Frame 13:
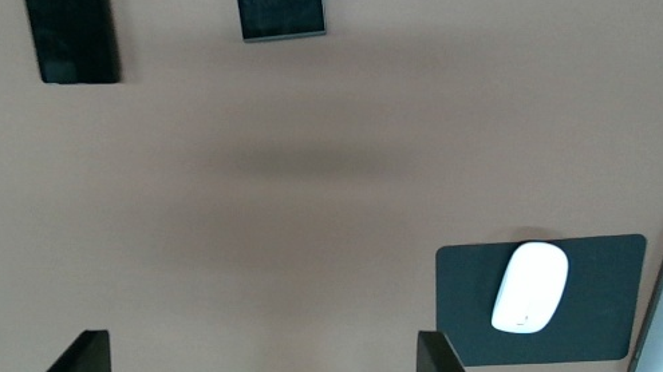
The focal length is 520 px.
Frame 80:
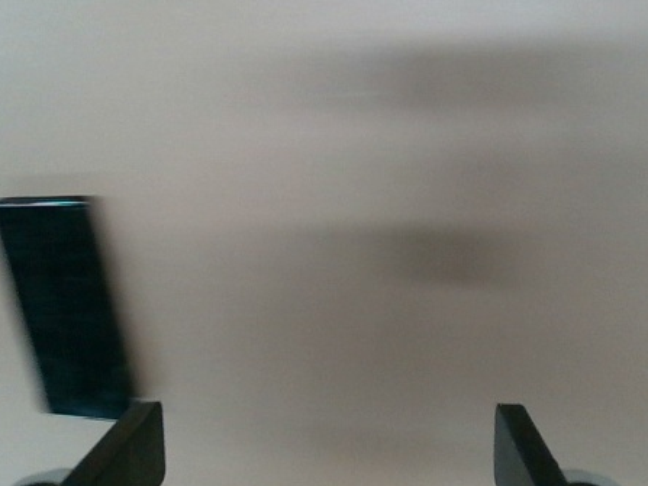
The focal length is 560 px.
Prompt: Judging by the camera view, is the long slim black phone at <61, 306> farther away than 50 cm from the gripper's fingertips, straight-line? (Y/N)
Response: N

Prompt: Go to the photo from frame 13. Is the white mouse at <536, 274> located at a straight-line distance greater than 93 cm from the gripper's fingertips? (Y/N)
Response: N

